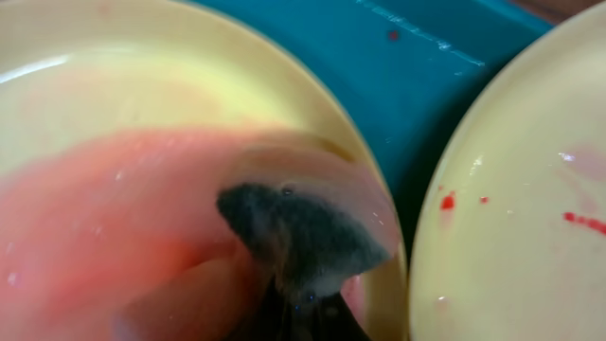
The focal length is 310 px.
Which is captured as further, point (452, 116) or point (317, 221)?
point (452, 116)

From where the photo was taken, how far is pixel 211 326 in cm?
9.4

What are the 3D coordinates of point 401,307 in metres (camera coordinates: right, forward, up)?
(0.033, 0.100, -0.045)

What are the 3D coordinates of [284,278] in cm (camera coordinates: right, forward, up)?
(-0.4, 8.0, -2.8)

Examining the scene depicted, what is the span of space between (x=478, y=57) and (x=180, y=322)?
143mm

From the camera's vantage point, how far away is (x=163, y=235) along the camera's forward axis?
0.331 feet

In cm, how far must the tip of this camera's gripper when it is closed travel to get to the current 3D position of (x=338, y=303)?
2.9

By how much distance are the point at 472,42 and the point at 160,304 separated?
146mm

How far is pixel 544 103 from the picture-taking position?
11.2 centimetres

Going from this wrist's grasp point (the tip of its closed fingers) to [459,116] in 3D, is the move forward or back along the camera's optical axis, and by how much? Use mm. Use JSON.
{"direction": "forward", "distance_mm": 21}

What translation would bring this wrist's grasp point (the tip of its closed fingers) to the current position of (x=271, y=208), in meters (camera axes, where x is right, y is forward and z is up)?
(-0.009, 0.001, 0.023)

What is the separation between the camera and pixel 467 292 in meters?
0.104

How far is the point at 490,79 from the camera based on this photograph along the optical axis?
0.388 feet

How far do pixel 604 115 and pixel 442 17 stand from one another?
0.221 ft

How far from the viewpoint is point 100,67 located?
0.106 meters

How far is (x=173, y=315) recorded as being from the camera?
0.096m

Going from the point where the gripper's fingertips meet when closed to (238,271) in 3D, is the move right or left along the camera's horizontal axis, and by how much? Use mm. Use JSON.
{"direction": "left", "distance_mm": 20}

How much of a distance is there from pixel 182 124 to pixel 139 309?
6.2 centimetres

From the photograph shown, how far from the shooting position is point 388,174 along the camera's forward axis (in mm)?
112

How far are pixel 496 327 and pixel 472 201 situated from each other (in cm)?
4.3

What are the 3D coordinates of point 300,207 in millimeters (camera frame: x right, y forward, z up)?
(0, 94, -12)

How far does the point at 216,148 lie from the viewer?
4.17 inches

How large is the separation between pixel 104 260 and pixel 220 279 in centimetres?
3.9
